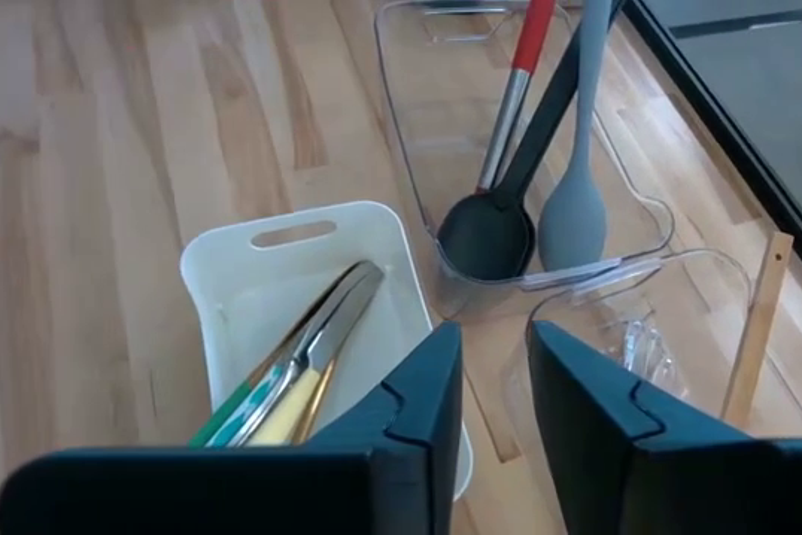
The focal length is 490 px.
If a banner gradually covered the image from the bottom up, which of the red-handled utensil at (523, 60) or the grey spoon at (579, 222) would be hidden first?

the grey spoon

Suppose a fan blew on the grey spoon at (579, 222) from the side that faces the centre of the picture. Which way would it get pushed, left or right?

right

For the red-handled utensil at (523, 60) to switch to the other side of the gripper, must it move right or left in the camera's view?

left

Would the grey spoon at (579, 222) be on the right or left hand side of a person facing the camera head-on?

left

